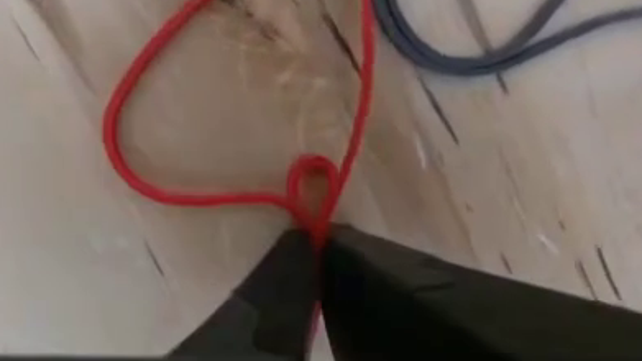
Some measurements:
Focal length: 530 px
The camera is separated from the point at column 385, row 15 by 8.9 centimetres.
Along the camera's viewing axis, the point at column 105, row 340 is 9.9 centimetres out.
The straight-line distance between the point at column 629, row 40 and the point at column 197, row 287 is 8.8 centimetres.
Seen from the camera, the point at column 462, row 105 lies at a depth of 9.5 centimetres.
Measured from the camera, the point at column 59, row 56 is 8.4 centimetres away.
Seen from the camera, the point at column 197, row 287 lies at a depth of 9.8 centimetres.
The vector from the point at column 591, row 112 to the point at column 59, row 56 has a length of 9.3 centimetres.
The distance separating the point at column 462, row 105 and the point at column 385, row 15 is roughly 2.1 centimetres.
